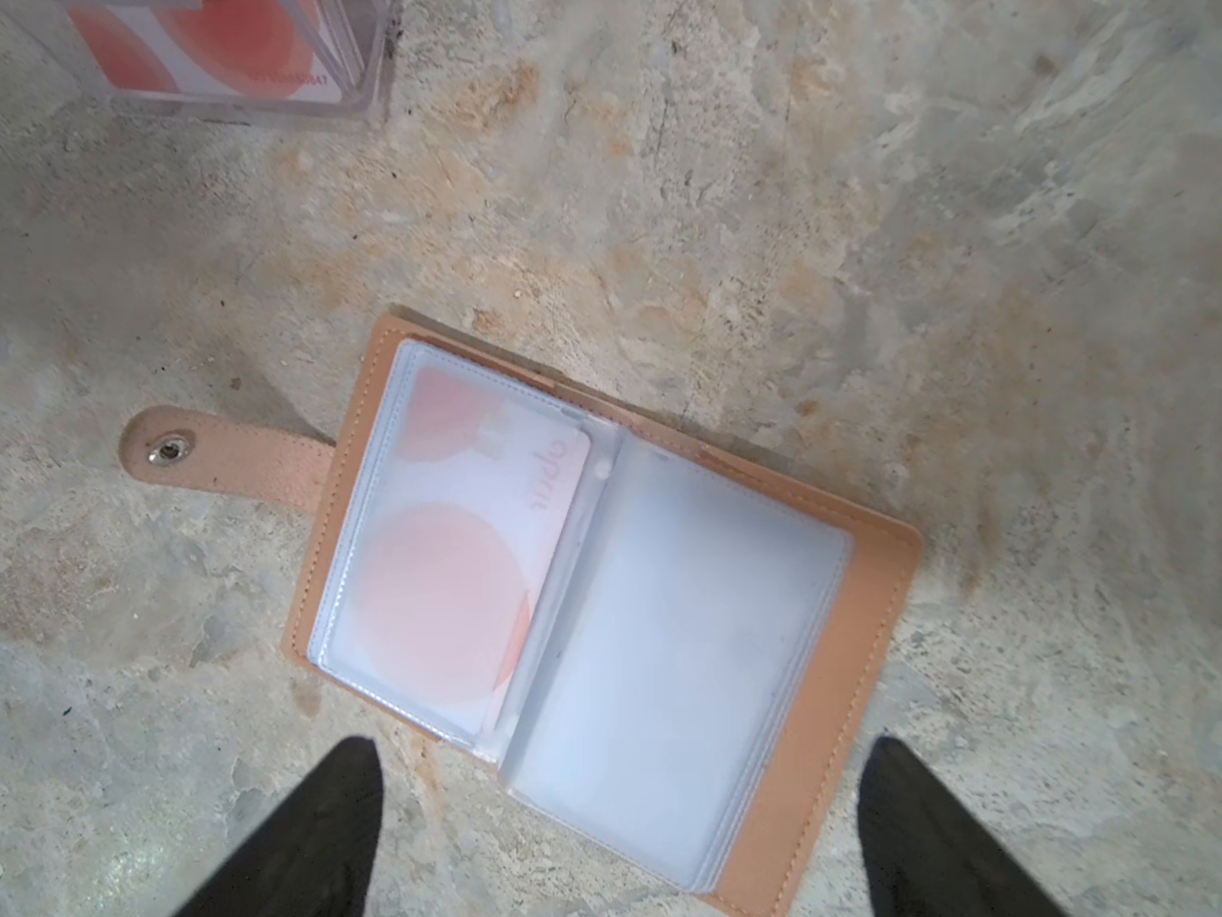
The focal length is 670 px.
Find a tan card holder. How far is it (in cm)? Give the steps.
Position in the image: (617, 614)
Endpoints: (128, 427), (853, 736)
Apparent size = √((853 − 128)² + (736 − 427)²) = 788 px
Real size ≈ 20.9 cm
Depth = focal length × real size ÷ apparent size = 670 × 20.9 ÷ 788 = 17.8 cm
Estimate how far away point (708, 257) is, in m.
0.184
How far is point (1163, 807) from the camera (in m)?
0.158
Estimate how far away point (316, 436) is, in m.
0.212
